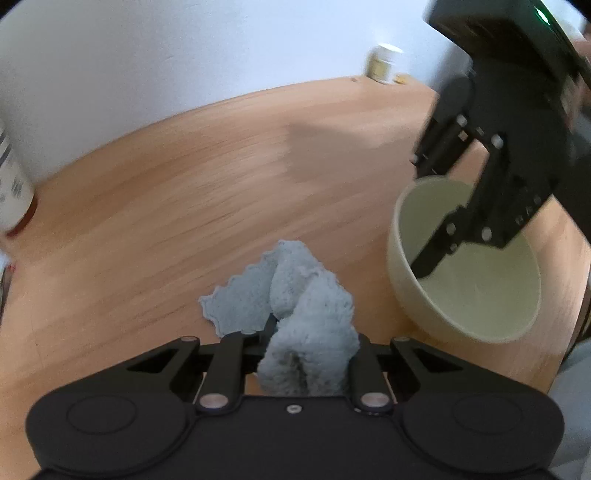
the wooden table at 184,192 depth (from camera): 23 cm
